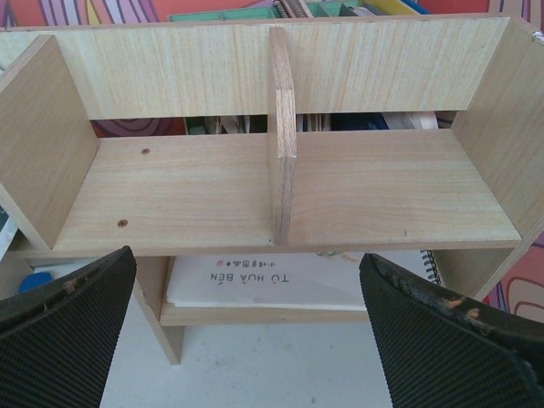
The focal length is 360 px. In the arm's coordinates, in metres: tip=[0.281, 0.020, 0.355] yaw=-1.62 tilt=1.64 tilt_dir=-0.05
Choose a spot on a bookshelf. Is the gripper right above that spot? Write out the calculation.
Bookshelf: at (457, 192)
Going straight down, the gripper lands at: (255, 360)
Offset right in the image ~ 0.176 m
Offset up in the image ~ 0.141 m
Image right, in the arm's axes = (cos(yaw), sin(yaw)) = (cos(-1.62), sin(-1.62)) = (-0.049, -0.999)
Image up, in the arm's axes = (-sin(yaw), cos(yaw)) = (0.999, -0.049)
Move = offset right * image right + offset up * image up = 0.176 * (-0.049, -0.999) + 0.141 * (0.999, -0.049) = (0.132, -0.183) m
Goal = tip + move = (0.281, 0.020) + (0.132, -0.183) = (0.413, -0.163) m
Distance to move = sqrt(0.132**2 + (-0.183)**2) = 0.226 m
Lined up (within 0.02 m)? 0.226 >= 0.02, so no
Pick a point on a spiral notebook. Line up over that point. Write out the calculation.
Spiral notebook: at (321, 280)
Going straight down, the gripper lands at: (255, 360)
Offset right in the image ~ 0.068 m
Offset up in the image ~ 0.125 m
Image right, in the arm's axes = (cos(yaw), sin(yaw)) = (cos(-1.62), sin(-1.62)) = (-0.049, -0.999)
Image up, in the arm's axes = (-sin(yaw), cos(yaw)) = (0.999, -0.049)
Move = offset right * image right + offset up * image up = 0.068 * (-0.049, -0.999) + 0.125 * (0.999, -0.049) = (0.122, -0.074) m
Goal = tip + move = (0.281, 0.020) + (0.122, -0.074) = (0.403, -0.054) m
Distance to move = sqrt(0.122**2 + (-0.074)**2) = 0.143 m
Already lined up (within 0.02 m)? 0.143 >= 0.02, so no
